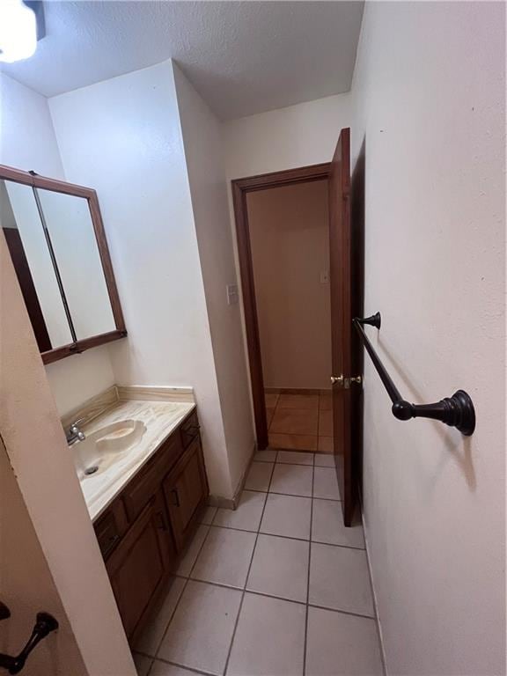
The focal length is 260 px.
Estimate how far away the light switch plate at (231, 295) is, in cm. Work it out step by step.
Edges: (231, 284), (232, 304)
Real size ≈ 14.1 cm
Size in pixels = √((232 − 231)² + (304 − 284)²) = 20 px
Distance from the camera = focal length × real size ÷ size in pixels = 260 × 14.1 ÷ 20 = 183.3 cm
